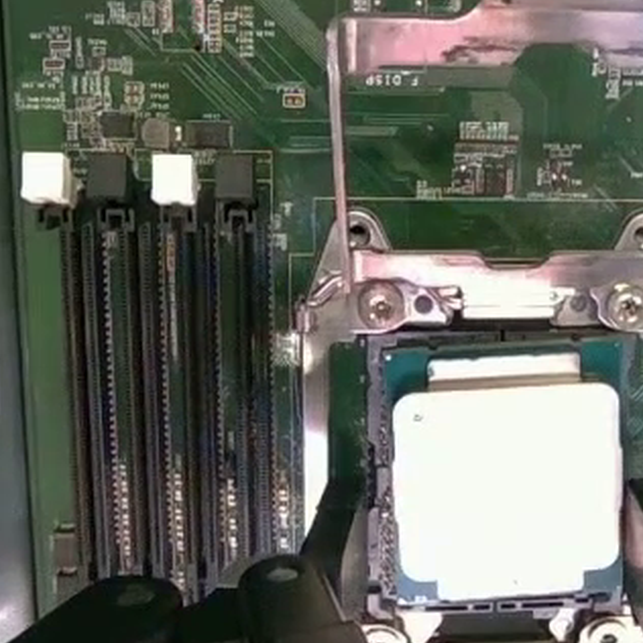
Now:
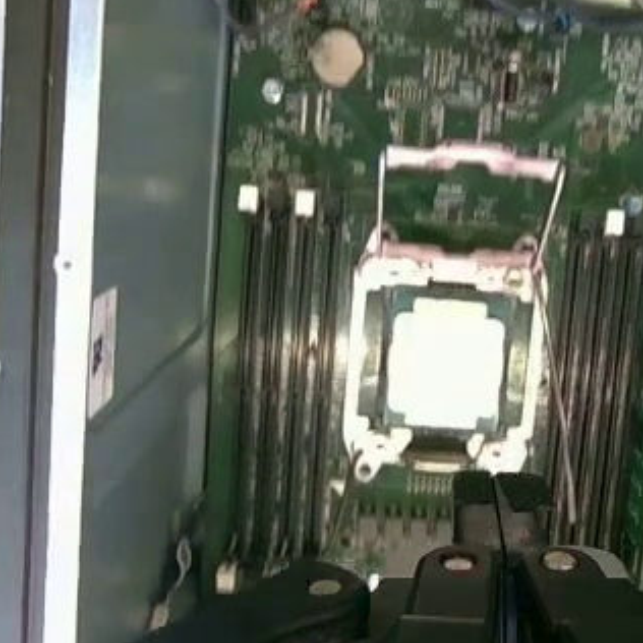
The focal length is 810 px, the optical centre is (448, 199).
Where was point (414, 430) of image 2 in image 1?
[447, 610]
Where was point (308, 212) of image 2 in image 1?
[185, 200]
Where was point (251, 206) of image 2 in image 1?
[53, 193]
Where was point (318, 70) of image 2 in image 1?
out of view
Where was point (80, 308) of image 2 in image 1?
out of view
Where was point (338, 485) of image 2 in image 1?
out of view
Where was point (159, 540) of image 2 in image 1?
out of view
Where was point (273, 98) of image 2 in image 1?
out of view
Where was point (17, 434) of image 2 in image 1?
out of view
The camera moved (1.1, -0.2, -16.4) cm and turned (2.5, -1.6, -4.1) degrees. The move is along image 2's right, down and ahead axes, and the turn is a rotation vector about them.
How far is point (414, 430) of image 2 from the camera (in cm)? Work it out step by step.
In image 1: (447, 610)
Lens distortion: small
Without the rotation = (447, 610) rotated by (-2.5, 1.6, 4.1) degrees = (438, 655)
Disparity in y = 655 - 430 = 225 px
Pixels from centre = 655 - 199 = 456 px
Depth = (focal length * move down - pixels from centre * move ahead) / disparity = (810 * (-0.2) - 456 * (-16.4)) / 225 = (-162 - (-7478.4)) / 225 = 7316.4 / 225 = 32.5 cm
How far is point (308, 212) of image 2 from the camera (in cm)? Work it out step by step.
In image 1: (185, 200)
Lens distortion: small
Without the rotation = (185, 200) rotated by (-2.5, 1.6, 4.1) degrees = (209, 217)
Disparity in x = 209 - 308 = -99 px
Pixels from centre = 209 - 448 = -239 px
Depth = (focal length * move right - pixels from centre * move ahead) / disparity = (810 * 1.1 - (-239) * (-16.4)) / (-99) = (891 - 3919.6) / (-99) = -3028.6 / (-99) = 30.6 cm
